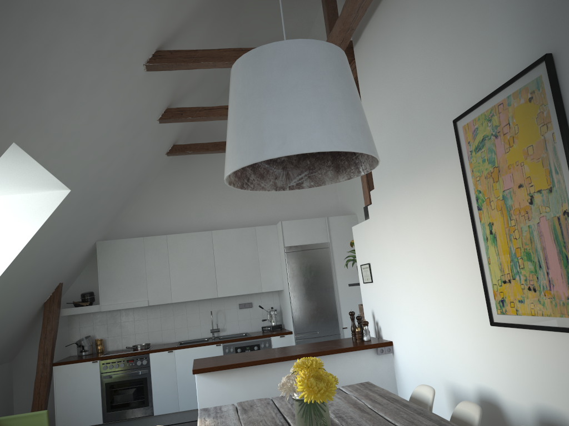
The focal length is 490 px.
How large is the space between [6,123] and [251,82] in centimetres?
180

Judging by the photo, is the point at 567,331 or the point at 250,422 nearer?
the point at 567,331

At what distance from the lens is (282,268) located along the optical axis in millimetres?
6704

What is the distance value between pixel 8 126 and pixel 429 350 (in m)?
3.15

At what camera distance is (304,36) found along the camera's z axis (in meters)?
6.60

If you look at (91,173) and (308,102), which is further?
(91,173)

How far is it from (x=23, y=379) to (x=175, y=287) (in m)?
2.31

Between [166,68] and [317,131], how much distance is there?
287 centimetres

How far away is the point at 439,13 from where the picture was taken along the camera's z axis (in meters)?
2.98

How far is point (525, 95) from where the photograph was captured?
7.37 ft

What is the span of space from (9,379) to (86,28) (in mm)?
5125

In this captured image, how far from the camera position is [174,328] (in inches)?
270

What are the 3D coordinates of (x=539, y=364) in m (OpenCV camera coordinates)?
(1.22, 0.73, 2.36)

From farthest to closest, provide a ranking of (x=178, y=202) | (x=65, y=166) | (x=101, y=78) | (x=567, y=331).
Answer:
1. (x=178, y=202)
2. (x=65, y=166)
3. (x=101, y=78)
4. (x=567, y=331)

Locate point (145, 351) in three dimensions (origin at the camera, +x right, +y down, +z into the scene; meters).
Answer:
(-1.71, 1.70, 6.04)

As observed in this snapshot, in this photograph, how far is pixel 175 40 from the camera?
4.55m

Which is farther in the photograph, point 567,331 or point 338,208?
point 338,208

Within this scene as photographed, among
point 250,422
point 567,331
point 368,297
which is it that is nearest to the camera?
point 567,331

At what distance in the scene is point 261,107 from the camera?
6.47 ft

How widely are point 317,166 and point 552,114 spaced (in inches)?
42.5

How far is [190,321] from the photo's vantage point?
22.6ft

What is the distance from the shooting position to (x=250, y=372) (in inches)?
158

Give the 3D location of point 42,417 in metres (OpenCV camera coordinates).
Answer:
(-2.25, 1.91, 4.57)
